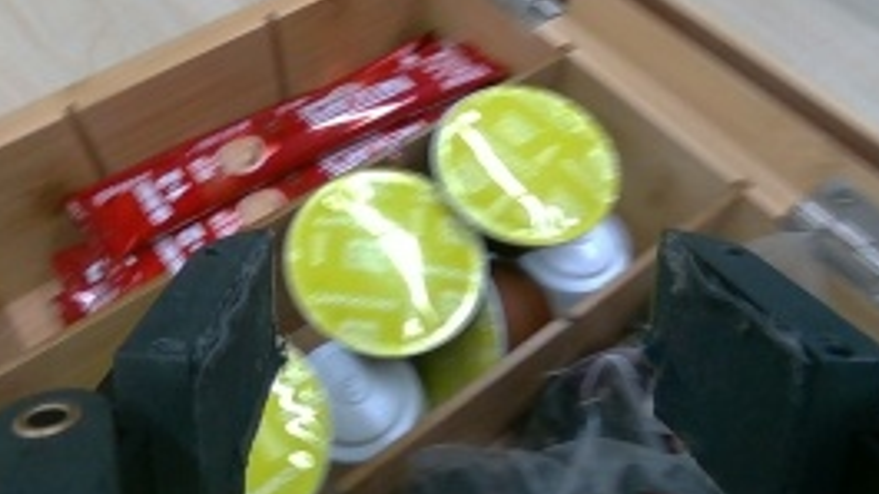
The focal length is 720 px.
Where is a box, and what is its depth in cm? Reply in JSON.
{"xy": [774, 94], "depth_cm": 20.2}
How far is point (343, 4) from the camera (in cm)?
25.2
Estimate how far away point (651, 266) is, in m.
0.190
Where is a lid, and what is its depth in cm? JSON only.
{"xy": [383, 256], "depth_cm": 19.0}
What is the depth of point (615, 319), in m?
0.198
